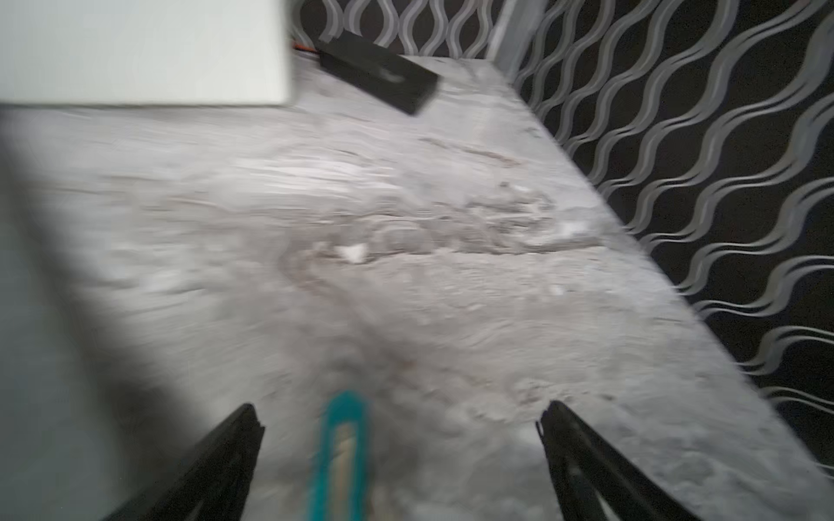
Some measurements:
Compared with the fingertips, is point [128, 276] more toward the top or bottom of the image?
top
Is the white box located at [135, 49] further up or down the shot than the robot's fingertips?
up
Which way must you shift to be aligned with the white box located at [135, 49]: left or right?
left
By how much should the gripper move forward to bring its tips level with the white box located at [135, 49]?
0.216 m
